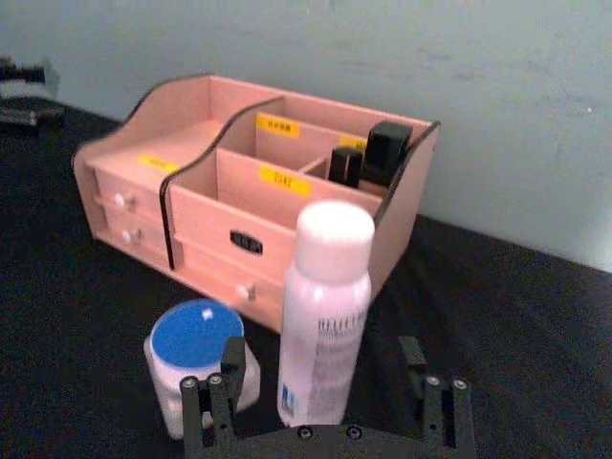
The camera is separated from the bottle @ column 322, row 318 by 17.5 centimetres.
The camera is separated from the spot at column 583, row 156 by 37.7 centimetres.
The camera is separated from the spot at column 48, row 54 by 72.0 centimetres.
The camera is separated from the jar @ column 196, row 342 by 21.8 centimetres.
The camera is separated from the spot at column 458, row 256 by 40.2 centimetres.
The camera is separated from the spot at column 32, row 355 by 26.6 centimetres.
